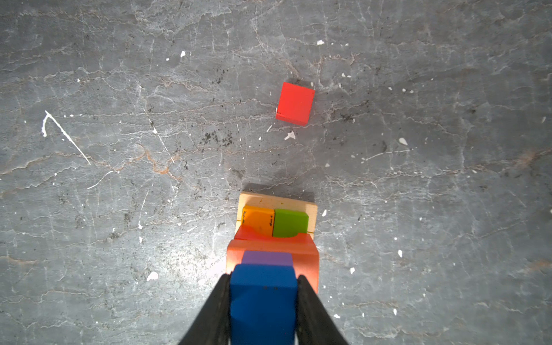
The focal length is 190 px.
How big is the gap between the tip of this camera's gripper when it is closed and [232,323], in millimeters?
20

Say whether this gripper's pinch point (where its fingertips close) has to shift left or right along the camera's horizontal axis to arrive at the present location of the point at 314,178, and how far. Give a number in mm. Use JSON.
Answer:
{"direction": "right", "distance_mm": 51}

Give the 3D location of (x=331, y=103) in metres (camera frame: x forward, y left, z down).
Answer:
(0.192, -0.067, -0.065)

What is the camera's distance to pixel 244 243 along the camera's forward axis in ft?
0.436

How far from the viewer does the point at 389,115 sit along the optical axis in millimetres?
191

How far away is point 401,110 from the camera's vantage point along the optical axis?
0.190 metres

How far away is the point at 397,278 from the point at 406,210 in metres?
0.065

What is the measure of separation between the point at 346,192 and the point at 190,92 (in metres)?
0.184

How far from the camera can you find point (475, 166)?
190 millimetres

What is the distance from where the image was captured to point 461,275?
19.4 cm

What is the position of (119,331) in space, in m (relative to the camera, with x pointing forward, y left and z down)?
(0.207, 0.154, 0.160)

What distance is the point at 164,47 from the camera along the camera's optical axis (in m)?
0.195

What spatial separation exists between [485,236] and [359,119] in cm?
16.6

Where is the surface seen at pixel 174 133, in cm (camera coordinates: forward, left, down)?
(19.8, 9.1, -3.8)

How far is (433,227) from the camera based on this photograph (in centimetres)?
19.3

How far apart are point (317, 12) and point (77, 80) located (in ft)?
0.826

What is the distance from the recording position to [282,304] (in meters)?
0.080

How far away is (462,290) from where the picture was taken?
194 millimetres

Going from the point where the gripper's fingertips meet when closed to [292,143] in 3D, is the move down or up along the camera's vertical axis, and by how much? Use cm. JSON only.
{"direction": "up", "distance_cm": 7.8}

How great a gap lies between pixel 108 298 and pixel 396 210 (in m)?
0.312

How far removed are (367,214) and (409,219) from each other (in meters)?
0.042

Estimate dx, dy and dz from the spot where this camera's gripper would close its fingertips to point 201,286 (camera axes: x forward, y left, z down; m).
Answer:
(0.108, 0.064, 0.061)
